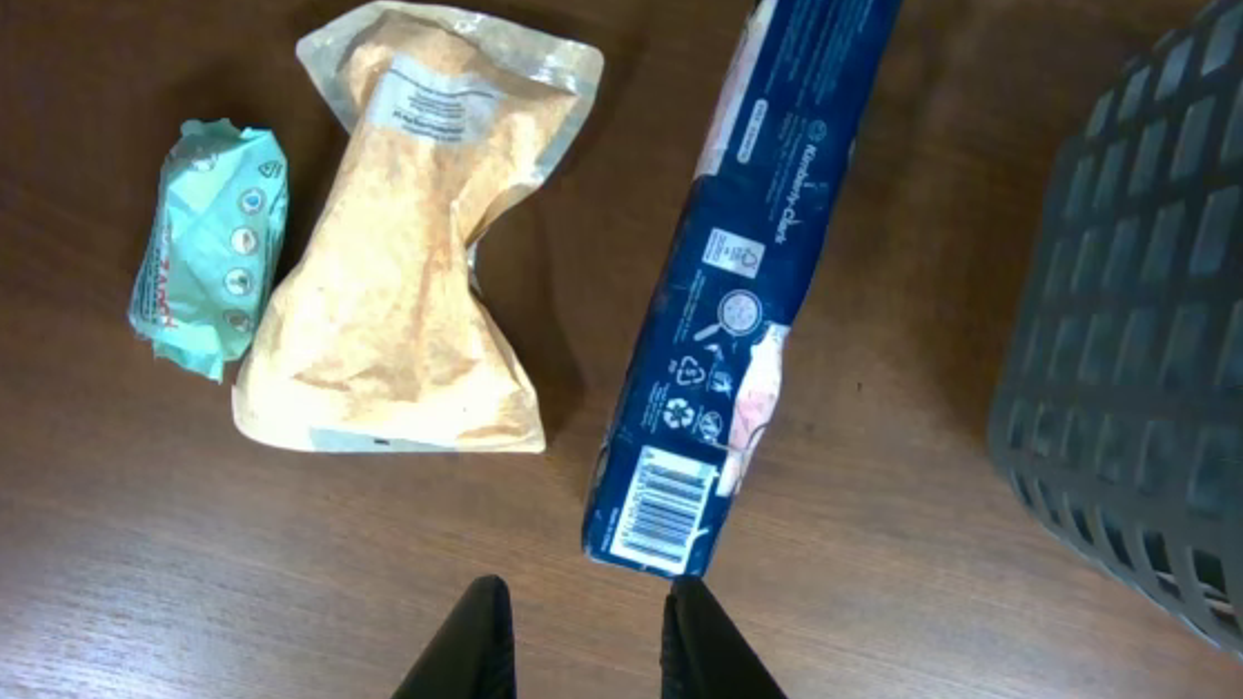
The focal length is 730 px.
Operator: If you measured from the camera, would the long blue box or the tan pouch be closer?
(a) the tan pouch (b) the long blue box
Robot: b
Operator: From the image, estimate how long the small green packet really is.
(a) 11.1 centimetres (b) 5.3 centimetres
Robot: a
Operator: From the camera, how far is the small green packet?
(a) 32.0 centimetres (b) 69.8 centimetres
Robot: a
